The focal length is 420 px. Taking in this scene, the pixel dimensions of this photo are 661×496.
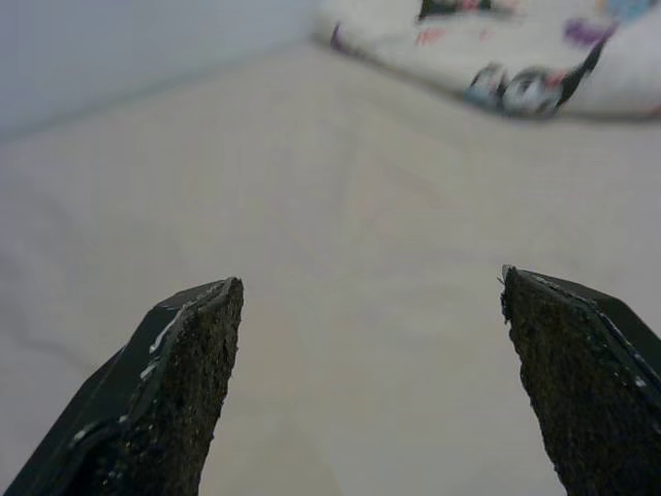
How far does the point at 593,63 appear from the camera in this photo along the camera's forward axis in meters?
0.595

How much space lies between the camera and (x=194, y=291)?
0.305 feet

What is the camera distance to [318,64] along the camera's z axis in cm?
81.6

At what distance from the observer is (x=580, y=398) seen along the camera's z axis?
0.239 ft

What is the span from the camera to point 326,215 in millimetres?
521

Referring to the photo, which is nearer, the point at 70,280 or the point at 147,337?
the point at 147,337

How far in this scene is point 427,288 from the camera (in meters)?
0.444

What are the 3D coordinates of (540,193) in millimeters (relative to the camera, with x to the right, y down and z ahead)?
(267, -70, 538)

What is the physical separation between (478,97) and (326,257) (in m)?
0.403

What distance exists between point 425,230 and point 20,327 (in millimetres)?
449

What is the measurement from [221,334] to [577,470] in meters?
0.073

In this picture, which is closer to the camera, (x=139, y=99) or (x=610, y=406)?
(x=610, y=406)

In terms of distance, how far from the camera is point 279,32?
86.4 centimetres

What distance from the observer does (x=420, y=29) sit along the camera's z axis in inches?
31.28

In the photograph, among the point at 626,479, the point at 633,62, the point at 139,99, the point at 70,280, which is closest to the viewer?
the point at 626,479

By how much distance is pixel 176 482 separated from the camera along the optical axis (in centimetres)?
6.9

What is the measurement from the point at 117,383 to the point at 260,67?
0.848 meters

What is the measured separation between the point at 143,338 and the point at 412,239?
0.440 metres

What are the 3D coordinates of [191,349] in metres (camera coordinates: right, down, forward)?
(-0.025, 0.018, 0.075)

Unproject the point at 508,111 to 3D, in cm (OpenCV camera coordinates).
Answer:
(27.6, -21.5, 65.9)

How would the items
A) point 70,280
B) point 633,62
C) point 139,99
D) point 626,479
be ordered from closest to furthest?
1. point 626,479
2. point 70,280
3. point 633,62
4. point 139,99

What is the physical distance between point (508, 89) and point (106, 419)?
0.703m

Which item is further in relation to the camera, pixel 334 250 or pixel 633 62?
pixel 633 62
